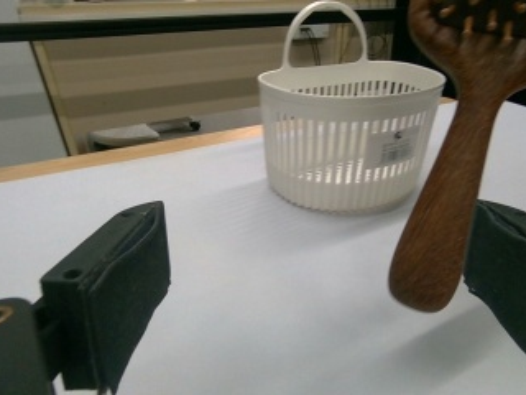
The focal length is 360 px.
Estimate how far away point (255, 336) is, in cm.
19.9
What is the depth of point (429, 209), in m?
0.16
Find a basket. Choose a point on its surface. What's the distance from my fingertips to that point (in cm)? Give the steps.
Where the fingertips would meet: pixel (308, 221), depth ≈ 11.4 cm
Basket: pixel (349, 112), depth ≈ 25.3 cm
Ahead = object depth − fingertip depth = 25.3 − 11.4 = 13.9 cm
Right of the fingertips ≈ 4.1 cm
Down from the fingertips ≈ -6.8 cm
Distance = √(ahead² + right² + down²) = √(13.9² + 4.1² + (-6.8)²) = 16.0 cm
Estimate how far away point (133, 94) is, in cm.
132.3
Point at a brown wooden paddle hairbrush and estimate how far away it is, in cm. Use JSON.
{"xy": [507, 45], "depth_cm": 14.7}
